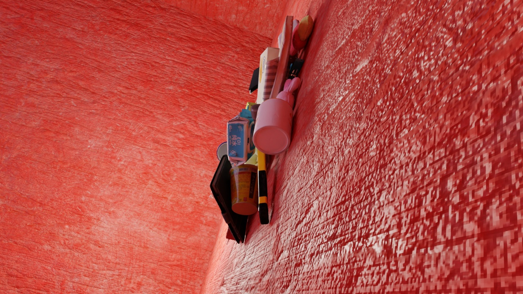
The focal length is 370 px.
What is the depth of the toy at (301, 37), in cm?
102.8
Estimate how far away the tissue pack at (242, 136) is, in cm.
100.2
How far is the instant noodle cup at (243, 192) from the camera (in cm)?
101.2
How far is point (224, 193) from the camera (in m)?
1.05
